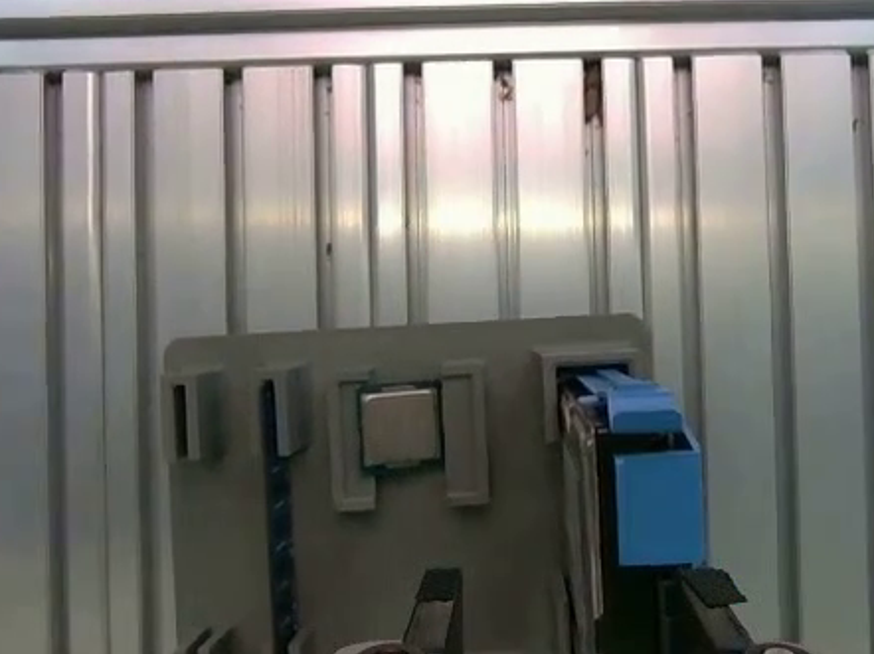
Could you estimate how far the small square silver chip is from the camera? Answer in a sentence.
The camera is 13 inches from the small square silver chip.

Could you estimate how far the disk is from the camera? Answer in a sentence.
The camera is 7 inches from the disk.

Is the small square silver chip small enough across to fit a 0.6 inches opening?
No.

